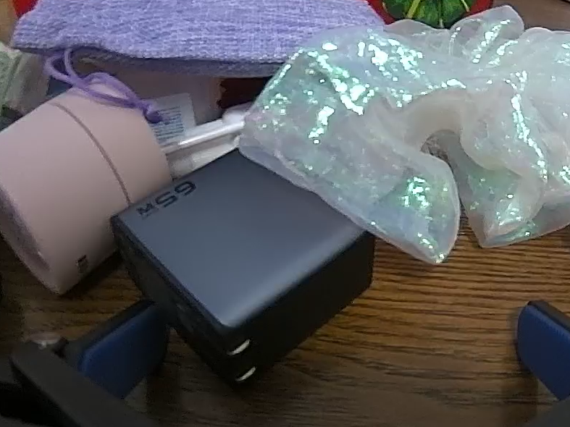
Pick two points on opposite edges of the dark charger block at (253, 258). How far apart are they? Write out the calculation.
Real span: about 5.9 cm
Edge pixels: (186, 176), (313, 332)
Span in the image = sqrt((313 - 186)^2 + (332 - 176)^2) = 201 px
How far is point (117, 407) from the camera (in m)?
0.066
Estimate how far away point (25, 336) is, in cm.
14.6
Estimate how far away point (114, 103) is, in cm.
15.3
